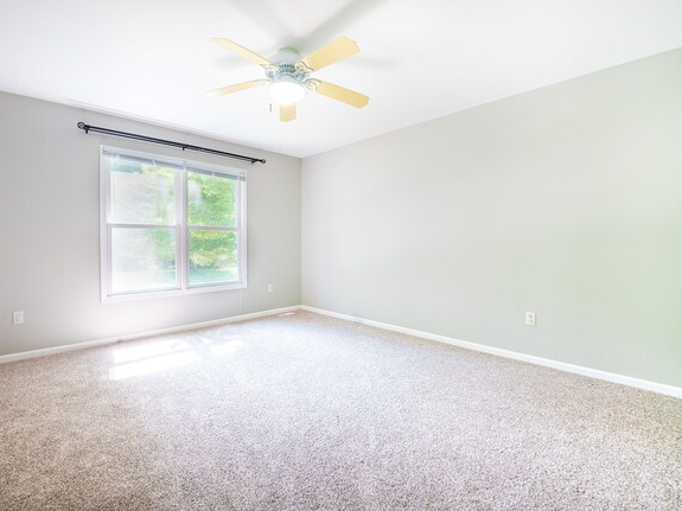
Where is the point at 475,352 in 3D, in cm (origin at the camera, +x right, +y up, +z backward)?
(133, -97, -321)

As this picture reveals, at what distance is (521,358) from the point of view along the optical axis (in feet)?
9.83

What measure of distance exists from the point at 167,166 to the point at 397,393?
3.49m

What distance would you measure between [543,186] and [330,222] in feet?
8.92

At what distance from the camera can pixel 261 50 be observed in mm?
2283

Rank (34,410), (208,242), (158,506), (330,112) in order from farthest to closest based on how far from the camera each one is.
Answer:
1. (208,242)
2. (330,112)
3. (34,410)
4. (158,506)

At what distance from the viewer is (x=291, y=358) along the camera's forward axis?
3004 mm

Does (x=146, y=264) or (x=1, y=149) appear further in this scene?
(x=146, y=264)

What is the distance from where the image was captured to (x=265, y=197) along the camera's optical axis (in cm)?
470

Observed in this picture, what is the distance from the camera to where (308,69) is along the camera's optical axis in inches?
87.0

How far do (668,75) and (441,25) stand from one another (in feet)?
5.68

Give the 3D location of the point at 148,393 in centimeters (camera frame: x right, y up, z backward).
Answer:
(-139, -100, -229)

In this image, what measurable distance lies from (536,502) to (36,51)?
13.2 feet

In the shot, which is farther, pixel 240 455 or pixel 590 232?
pixel 590 232

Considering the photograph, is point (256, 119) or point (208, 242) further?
point (208, 242)

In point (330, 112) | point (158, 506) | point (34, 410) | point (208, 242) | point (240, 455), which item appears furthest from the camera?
point (208, 242)

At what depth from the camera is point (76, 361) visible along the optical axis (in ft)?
9.40

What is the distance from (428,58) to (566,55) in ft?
3.27

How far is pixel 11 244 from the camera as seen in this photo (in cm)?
285

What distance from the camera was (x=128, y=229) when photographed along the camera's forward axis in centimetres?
350

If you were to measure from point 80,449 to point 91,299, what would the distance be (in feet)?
6.90

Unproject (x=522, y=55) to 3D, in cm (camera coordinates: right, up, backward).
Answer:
(132, 146, -237)

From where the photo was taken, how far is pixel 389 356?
310 centimetres
